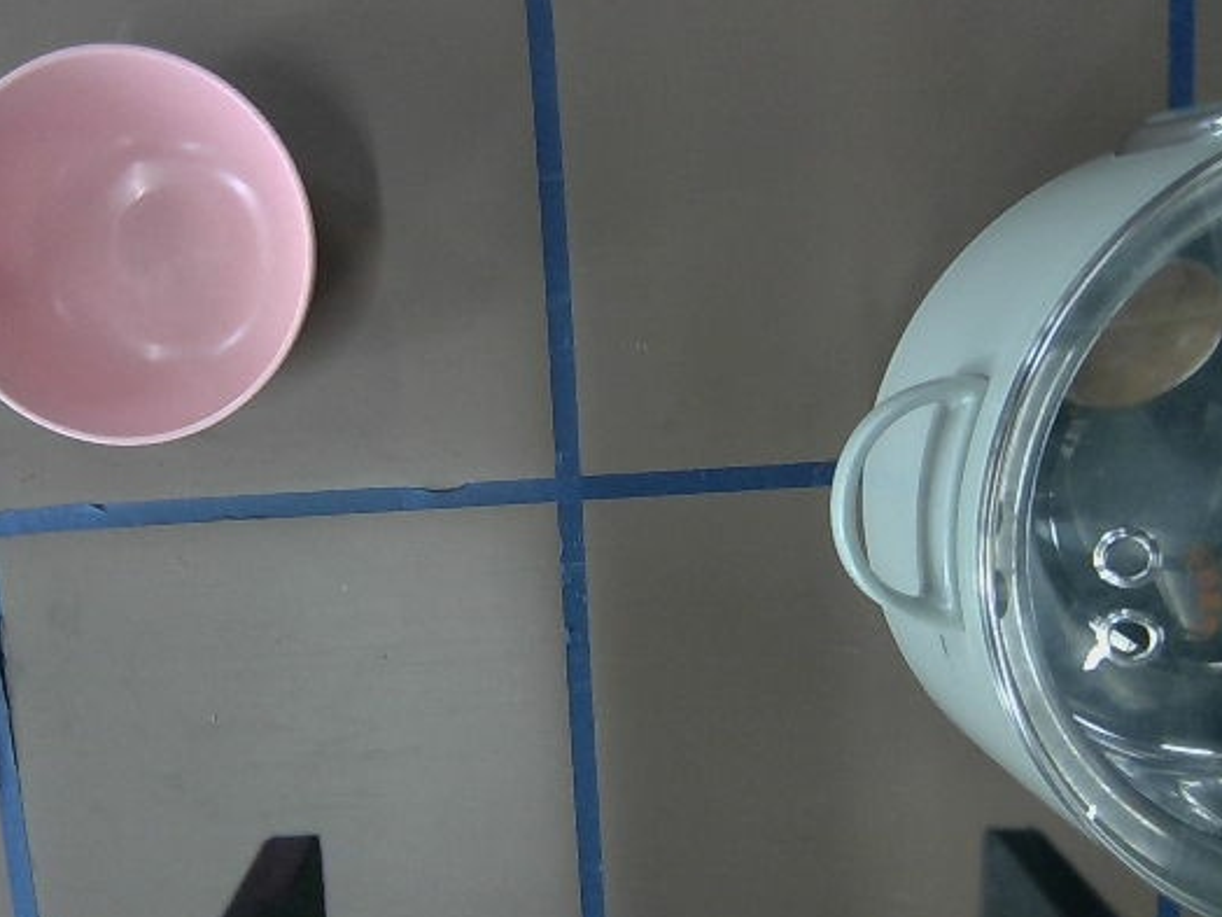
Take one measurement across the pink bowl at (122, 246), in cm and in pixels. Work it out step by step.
True span ≈ 13.4 cm
Edges: (31, 418), (205, 70)
Apparent span = √((205 − 31)² + (418 − 70)²) = 389 px
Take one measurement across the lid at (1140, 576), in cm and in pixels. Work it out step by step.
True span ≈ 18.4 cm
Edges: (1140, 215), (1140, 869)
Apparent span = 869 − 215 = 654 px
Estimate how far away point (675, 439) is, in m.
0.426
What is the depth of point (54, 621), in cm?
44.0
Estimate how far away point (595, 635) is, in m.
0.436
